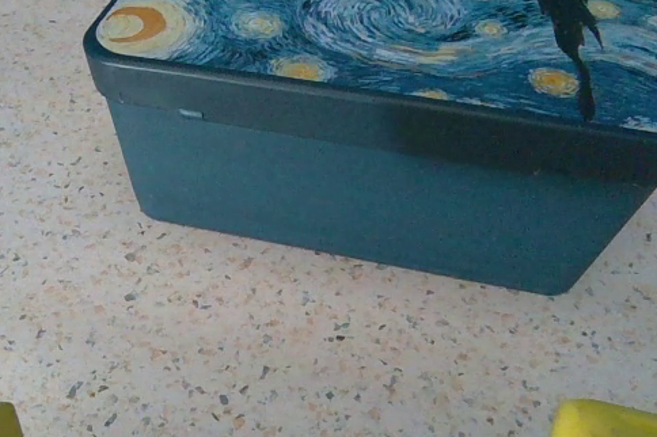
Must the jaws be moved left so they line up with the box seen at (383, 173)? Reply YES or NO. NO
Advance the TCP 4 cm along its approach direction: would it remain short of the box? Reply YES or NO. YES
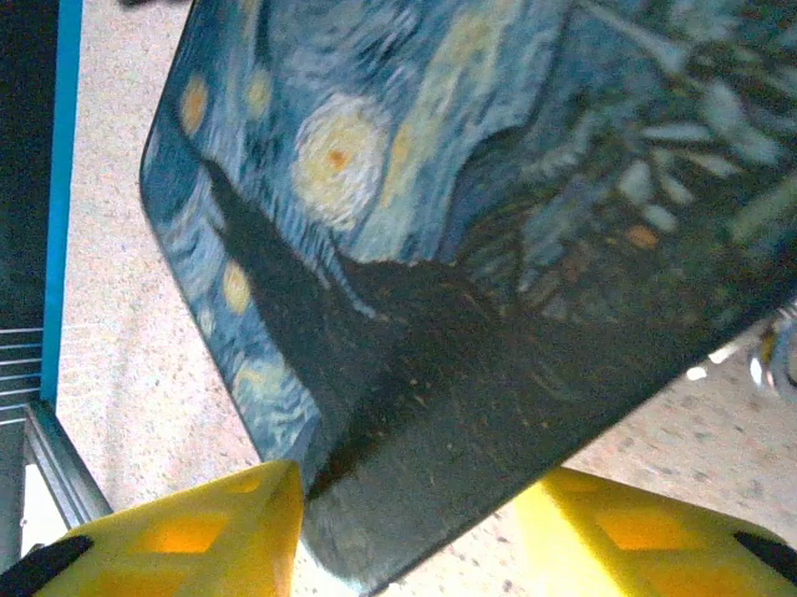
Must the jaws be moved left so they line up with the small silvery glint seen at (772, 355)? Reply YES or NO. NO
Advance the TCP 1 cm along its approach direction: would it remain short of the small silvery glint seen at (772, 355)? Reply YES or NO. YES
